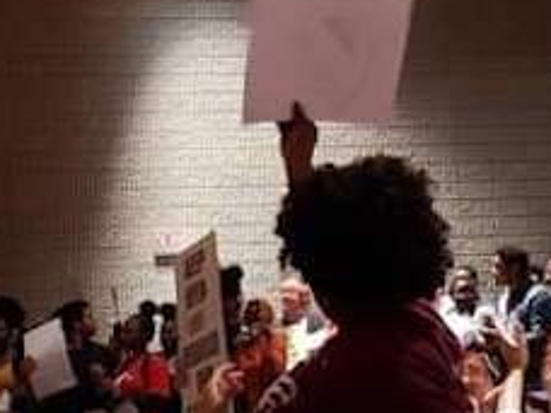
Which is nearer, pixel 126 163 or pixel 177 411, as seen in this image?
pixel 177 411

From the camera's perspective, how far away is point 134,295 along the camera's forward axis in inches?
484

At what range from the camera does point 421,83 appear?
13549 millimetres

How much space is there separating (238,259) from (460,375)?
10.6 m

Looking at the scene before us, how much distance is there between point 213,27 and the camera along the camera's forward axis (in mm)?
12998

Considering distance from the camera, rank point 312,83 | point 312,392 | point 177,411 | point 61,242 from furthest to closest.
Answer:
point 61,242
point 177,411
point 312,83
point 312,392

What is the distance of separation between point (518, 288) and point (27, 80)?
472cm

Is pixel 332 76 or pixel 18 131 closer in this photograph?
pixel 332 76

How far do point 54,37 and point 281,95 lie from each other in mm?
9869

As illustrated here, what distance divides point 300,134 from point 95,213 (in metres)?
9.87

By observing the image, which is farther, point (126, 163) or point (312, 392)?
point (126, 163)

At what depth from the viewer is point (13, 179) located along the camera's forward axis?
40.0ft

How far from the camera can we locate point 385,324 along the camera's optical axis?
2.10 m

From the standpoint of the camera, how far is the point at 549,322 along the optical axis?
9351 millimetres

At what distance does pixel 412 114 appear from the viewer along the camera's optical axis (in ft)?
44.2

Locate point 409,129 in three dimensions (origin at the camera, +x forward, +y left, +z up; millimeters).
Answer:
(13443, -1248, 721)

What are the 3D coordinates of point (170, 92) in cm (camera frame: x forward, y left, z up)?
(1278, 93, 101)

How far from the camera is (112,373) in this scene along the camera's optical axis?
30.2 ft

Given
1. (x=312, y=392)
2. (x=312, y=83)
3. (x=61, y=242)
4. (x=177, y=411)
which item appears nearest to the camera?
(x=312, y=392)

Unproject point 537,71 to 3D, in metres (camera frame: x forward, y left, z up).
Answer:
(13.90, -2.52, 1.30)

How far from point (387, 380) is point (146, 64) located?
10.9 m

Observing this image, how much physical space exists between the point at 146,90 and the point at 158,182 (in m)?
0.83

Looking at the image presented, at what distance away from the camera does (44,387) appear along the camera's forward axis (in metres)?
6.51
